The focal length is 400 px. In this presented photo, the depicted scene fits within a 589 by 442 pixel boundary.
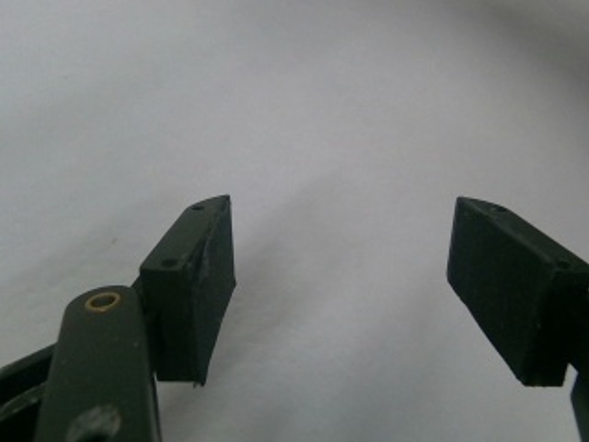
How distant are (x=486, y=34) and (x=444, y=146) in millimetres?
93

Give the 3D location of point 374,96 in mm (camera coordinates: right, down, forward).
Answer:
(37, -57, 183)

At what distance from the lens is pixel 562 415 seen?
144 millimetres

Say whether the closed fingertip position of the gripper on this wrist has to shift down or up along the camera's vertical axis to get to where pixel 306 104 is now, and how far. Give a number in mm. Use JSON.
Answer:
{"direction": "up", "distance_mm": 52}

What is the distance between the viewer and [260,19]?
183 millimetres

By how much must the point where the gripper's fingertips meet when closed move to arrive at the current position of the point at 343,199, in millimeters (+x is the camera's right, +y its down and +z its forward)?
(7, -10, 46)

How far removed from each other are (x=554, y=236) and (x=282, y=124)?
13.3 cm

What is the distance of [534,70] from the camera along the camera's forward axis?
223 mm

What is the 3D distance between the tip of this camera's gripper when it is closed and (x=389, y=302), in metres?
0.05

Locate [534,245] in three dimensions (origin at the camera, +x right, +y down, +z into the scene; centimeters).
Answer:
(4.6, 0.5, 7.4)

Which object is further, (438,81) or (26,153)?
(438,81)

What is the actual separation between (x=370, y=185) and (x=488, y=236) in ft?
0.26

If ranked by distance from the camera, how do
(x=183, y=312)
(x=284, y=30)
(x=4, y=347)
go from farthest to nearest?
(x=284, y=30) > (x=4, y=347) > (x=183, y=312)

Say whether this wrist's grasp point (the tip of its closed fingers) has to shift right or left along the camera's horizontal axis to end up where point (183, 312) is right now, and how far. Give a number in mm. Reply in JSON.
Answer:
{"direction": "left", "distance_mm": 31}

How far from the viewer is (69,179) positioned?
0.438 feet

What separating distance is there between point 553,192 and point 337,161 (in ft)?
0.36

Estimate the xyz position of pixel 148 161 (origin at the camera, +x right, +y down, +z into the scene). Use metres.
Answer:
(-0.052, -0.021, 0.143)

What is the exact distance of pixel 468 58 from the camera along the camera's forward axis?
0.21 meters

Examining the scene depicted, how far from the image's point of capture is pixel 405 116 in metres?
0.18

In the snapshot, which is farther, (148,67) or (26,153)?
(148,67)

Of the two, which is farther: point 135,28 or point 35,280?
point 135,28

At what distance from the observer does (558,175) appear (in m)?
0.19

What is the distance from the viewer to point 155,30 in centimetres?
16.6

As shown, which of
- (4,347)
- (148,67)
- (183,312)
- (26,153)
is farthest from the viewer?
(148,67)

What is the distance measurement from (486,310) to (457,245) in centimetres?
1.9

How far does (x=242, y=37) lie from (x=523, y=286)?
153mm

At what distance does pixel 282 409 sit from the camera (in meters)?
0.12
